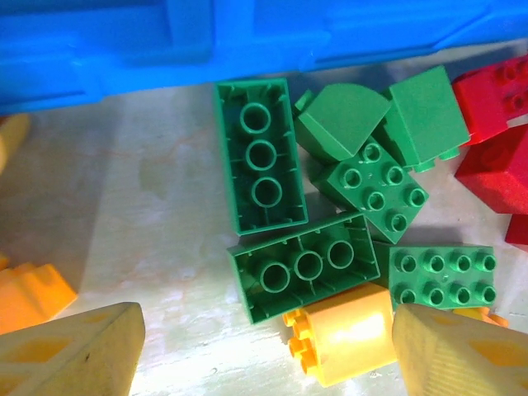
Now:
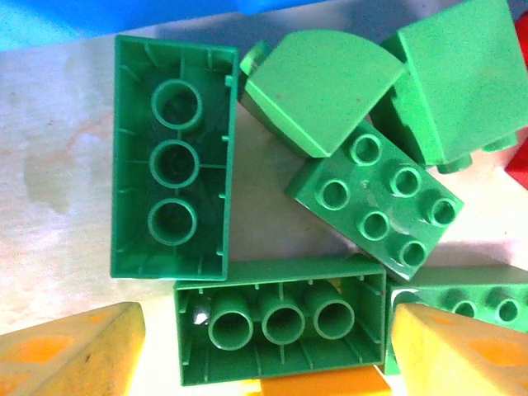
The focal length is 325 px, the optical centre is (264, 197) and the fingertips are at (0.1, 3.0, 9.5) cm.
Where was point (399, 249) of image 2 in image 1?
[391, 218]
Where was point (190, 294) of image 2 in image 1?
[244, 257]
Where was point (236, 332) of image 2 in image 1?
[279, 278]
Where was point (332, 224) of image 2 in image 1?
[349, 199]
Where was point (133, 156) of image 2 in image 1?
[229, 154]
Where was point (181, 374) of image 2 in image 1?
[250, 315]
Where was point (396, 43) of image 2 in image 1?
[387, 92]
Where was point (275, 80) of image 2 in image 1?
[320, 110]
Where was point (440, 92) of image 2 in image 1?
[413, 120]
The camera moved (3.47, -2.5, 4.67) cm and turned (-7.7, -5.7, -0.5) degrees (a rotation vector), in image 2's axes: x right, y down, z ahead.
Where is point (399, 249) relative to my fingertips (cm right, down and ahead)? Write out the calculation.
Same point in image 1: (391, 218)
Lens distortion: small
Without the rotation = (391, 218) rotated by (7.7, 5.7, 0.5) degrees = (430, 175)
Disparity in y = 175 - 249 = -74 px
Pixels from centre = 175 - 197 = -22 px
Depth = (focal length * move down - pixels from centre * move ahead) / disparity = (325 * (-2.5) - (-22) * 4.67) / (-74) = (-812.5 - (-102.74)) / (-74) = -709.76 / (-74) = 9.6 cm
Right of the camera = (x - centre x) * depth / focal length = (399 - 264) * 9.6 / 325 = 4.0 cm
Down from the camera = (y - centre y) * depth / focal length = (249 - 197) * 9.6 / 325 = 1.5 cm
From the fingertips = (right, down, depth) - fingertips = (4.0, 1.5, 9.6) - (0.1, 3.0, 9.5) = (3.9, -1.5, 0.1) cm
Would the fingertips close on that exact spot? maybe
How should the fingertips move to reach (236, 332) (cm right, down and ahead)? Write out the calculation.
Same point in image 1: (279, 278)
Lens distortion: small
Without the rotation = (279, 278) rotated by (7.7, 5.7, 0.5) degrees = (310, 234)
Disparity in y = 234 - 332 = -98 px
Pixels from centre = 234 - 197 = 37 px
Depth = (focal length * move down - pixels from centre * move ahead) / disparity = (325 * (-2.5) - 37 * 4.67) / (-98) = (-812.5 - 172.79) / (-98) = -985.29 / (-98) = 10.1 cm
Right of the camera = (x - centre x) * depth / focal length = (236 - 264) * 10.1 / 325 = -0.9 cm
Down from the camera = (y - centre y) * depth / focal length = (332 - 197) * 10.1 / 325 = 4.2 cm
From the fingertips = (right, down, depth) - fingertips = (-0.9, 4.2, 10.1) - (0.1, 3.0, 9.5) = (-1.0, 1.2, 0.6) cm
Would the fingertips close on that exact spot? maybe
